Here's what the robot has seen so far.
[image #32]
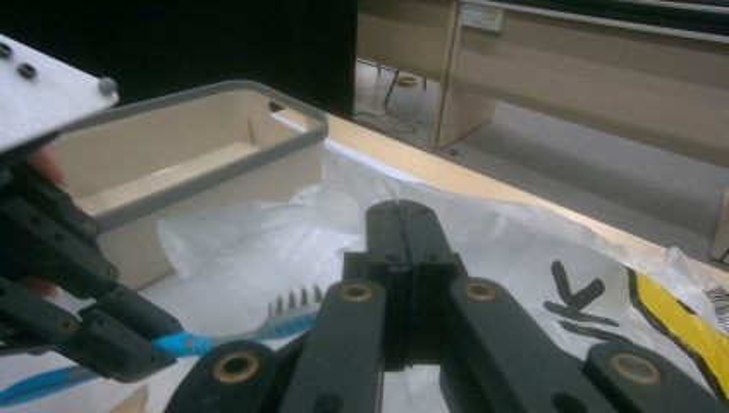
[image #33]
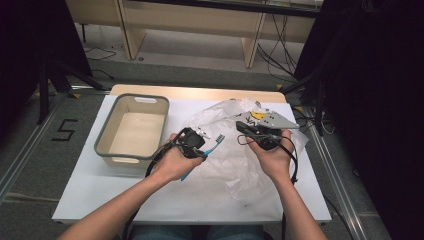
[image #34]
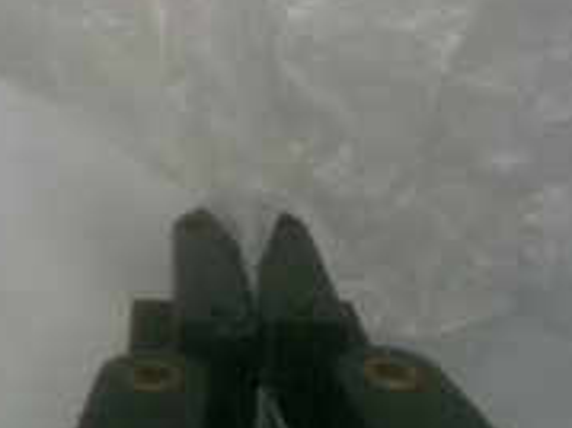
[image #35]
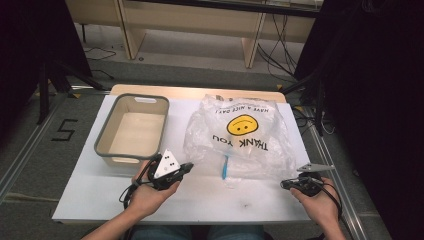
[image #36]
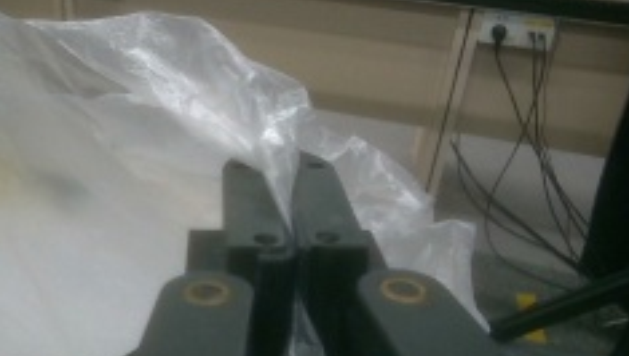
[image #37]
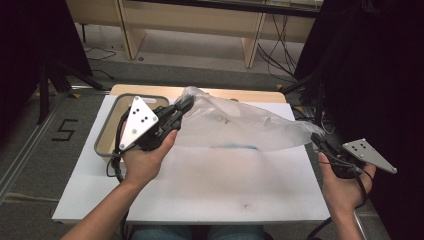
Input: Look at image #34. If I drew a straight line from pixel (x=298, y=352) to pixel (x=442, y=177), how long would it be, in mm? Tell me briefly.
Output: 57 mm or so.
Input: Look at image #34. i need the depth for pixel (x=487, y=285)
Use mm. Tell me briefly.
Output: 126 mm.
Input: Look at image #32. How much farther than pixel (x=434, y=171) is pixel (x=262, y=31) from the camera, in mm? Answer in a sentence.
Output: Pixel (x=262, y=31) is farther by 665 mm.
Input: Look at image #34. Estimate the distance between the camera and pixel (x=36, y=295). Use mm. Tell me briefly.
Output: About 140 mm from the camera.
